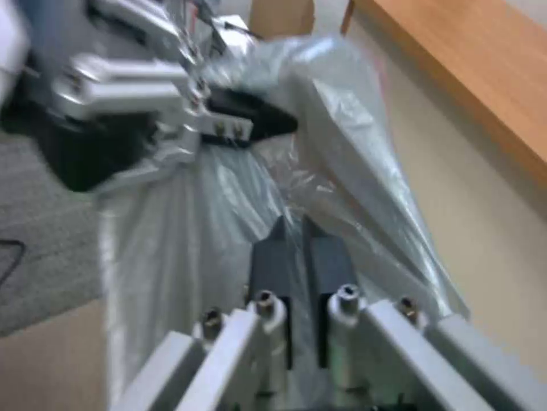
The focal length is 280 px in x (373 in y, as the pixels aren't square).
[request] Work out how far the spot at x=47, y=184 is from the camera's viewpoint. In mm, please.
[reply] 588 mm
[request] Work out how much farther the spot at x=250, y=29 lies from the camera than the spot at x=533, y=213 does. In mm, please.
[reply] 928 mm
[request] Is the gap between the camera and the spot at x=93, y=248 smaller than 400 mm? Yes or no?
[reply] no
